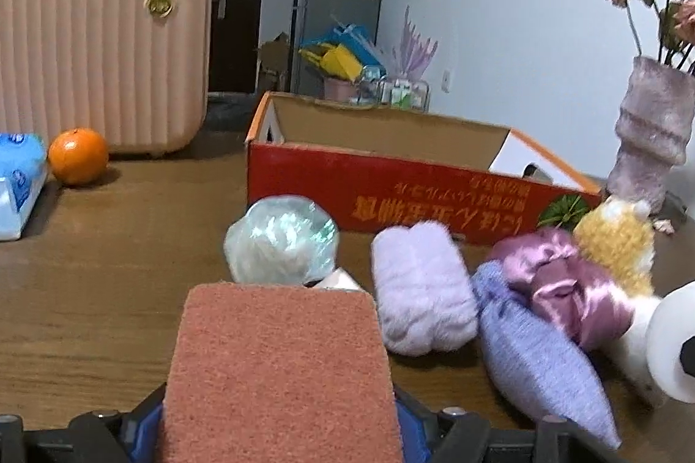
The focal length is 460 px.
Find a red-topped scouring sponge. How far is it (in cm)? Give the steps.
Position in the image: (282, 397)
Edge pixels: (161, 400), (415, 414)
Span in pixels = sqrt((415 - 161)^2 + (414 - 400)^2) = 254 px
Physical span ≈ 7.1 cm
Distance from the camera = focal length * physical span / span in pixels = 460 * 7.1 / 254 = 12.9 cm
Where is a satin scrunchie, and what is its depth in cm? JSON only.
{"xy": [563, 284], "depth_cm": 21.1}
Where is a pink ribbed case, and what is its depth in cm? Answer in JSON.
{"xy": [83, 55], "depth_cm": 41.7}
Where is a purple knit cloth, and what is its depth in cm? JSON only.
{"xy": [539, 355], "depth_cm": 18.7}
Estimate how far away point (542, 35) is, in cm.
107.3
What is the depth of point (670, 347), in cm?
16.8
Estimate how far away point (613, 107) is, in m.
0.83
